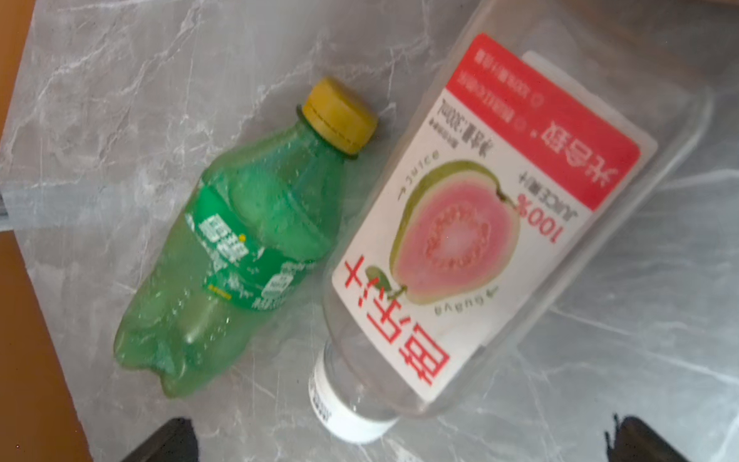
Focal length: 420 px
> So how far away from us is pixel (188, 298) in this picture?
About 0.189m
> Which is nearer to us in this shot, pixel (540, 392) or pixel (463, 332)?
Pixel (463, 332)
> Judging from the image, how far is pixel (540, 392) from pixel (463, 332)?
About 0.059m
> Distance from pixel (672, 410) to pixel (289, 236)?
About 0.145m
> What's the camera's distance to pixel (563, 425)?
About 0.153m
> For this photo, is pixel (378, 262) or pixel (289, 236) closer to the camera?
Pixel (378, 262)
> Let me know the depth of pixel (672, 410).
About 0.132m
